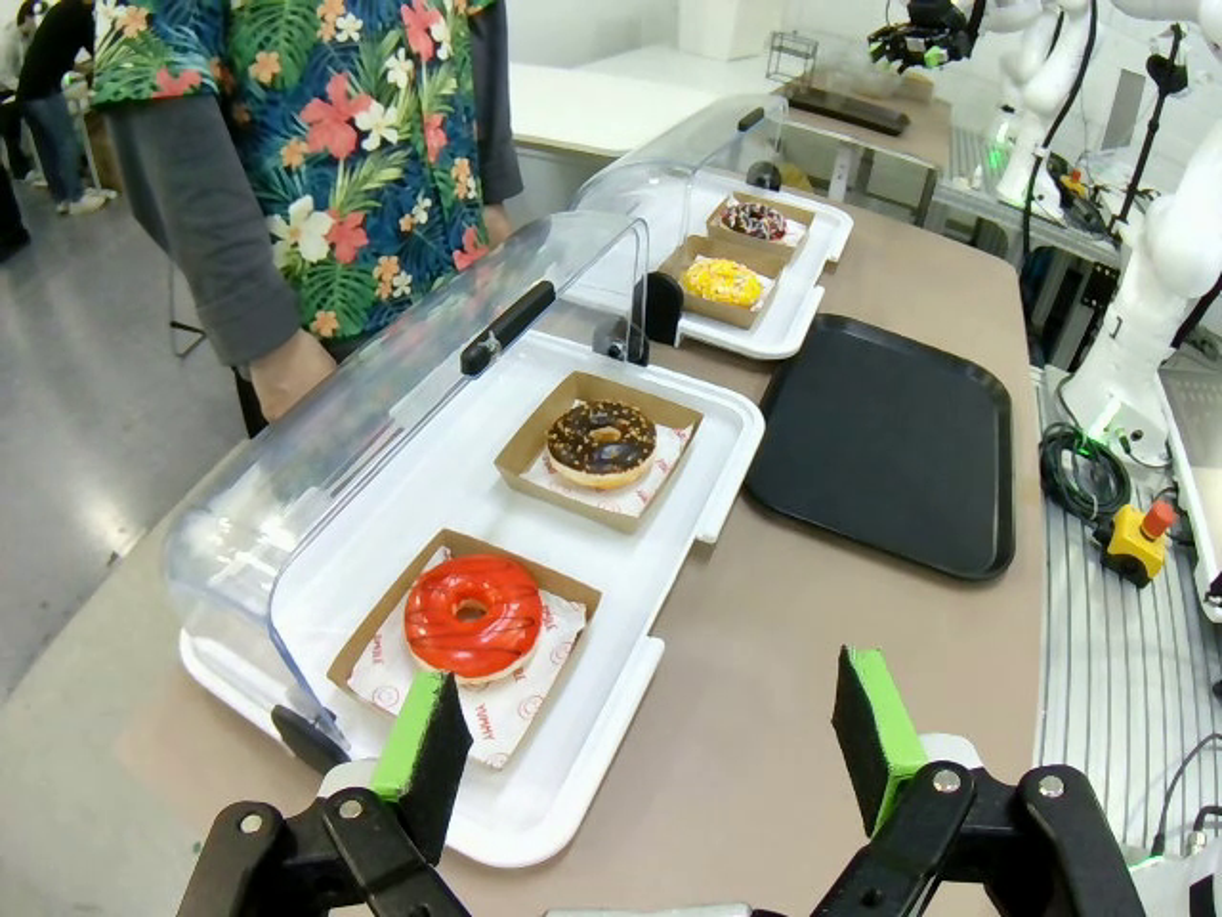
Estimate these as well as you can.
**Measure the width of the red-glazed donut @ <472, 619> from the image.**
I'd estimate 3.6 in.

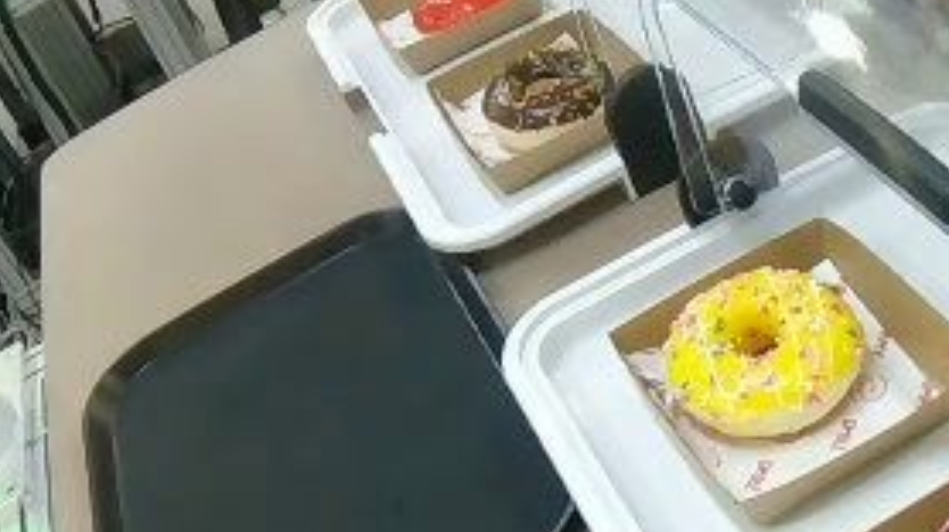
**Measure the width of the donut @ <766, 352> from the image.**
I'd estimate 3.7 in.

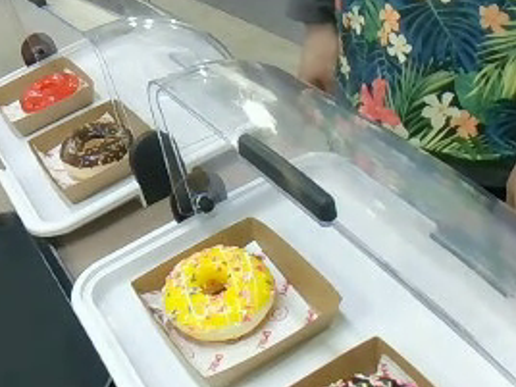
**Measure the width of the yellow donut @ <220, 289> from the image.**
I'd estimate 3.6 in.

